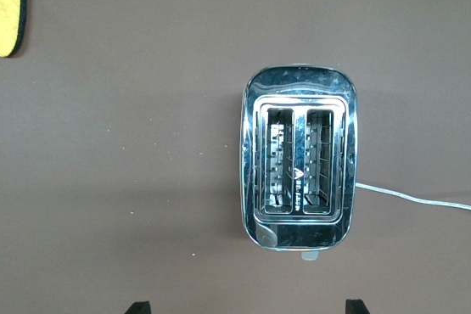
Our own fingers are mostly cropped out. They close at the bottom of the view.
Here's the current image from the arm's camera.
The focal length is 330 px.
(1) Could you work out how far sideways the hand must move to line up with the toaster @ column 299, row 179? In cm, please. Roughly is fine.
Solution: right 5 cm
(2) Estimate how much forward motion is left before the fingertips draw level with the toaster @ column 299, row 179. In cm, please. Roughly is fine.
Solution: 28 cm
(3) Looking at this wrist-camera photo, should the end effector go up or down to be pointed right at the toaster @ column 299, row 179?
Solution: up
